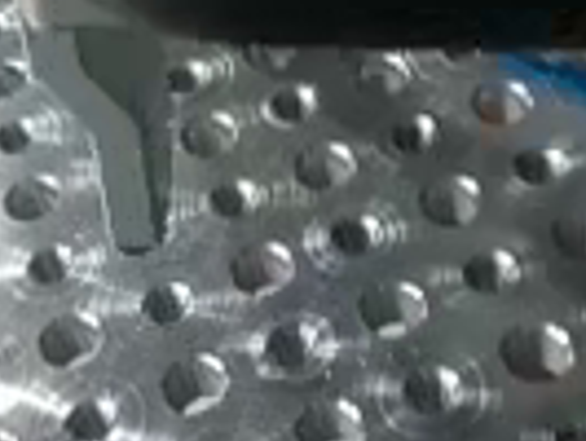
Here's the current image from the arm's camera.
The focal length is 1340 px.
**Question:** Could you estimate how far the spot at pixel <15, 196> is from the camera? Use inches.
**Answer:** 8.1

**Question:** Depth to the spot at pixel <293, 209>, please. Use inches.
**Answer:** 7.6

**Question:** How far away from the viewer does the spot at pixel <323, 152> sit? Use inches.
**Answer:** 7.8

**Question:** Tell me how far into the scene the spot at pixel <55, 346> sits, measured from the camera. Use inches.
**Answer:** 7.3

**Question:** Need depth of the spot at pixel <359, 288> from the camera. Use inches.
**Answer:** 7.2

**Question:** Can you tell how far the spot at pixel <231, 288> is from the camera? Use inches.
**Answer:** 7.3

